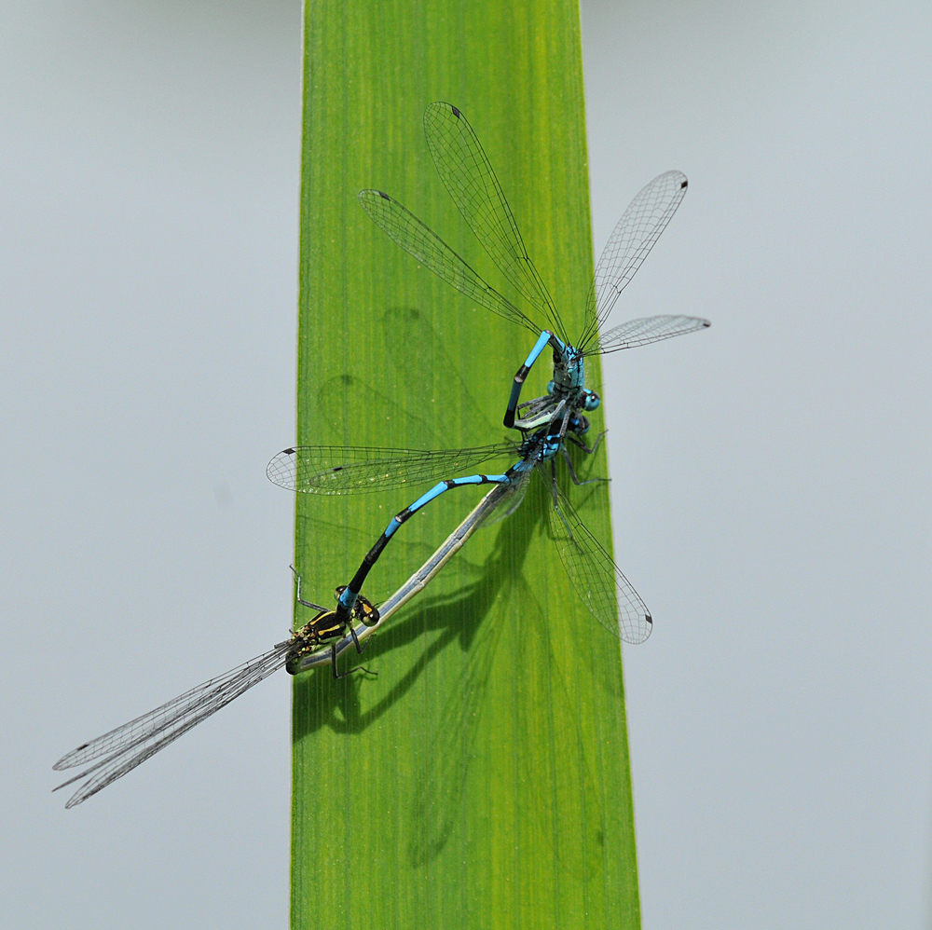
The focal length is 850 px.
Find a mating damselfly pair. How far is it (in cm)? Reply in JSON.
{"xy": [441, 466], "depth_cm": 6.5}
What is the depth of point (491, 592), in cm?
6.5
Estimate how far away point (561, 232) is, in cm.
6.4
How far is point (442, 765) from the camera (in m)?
0.063
